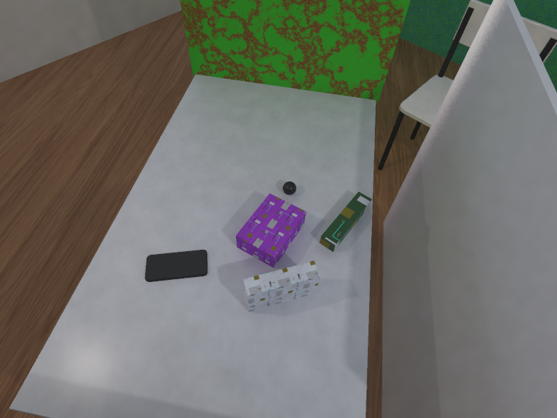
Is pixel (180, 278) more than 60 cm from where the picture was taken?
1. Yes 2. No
1
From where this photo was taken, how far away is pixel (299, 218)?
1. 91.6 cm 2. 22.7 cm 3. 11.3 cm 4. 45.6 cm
1
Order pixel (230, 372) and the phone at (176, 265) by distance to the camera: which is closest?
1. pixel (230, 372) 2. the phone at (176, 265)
1
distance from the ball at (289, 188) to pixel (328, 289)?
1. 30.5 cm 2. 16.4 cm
1
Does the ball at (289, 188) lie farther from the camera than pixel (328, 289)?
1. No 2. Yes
2
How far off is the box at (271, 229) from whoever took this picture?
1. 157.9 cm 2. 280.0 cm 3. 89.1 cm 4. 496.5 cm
3
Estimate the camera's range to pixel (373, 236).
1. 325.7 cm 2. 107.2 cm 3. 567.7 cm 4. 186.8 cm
4
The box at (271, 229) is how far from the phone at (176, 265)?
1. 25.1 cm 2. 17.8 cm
1
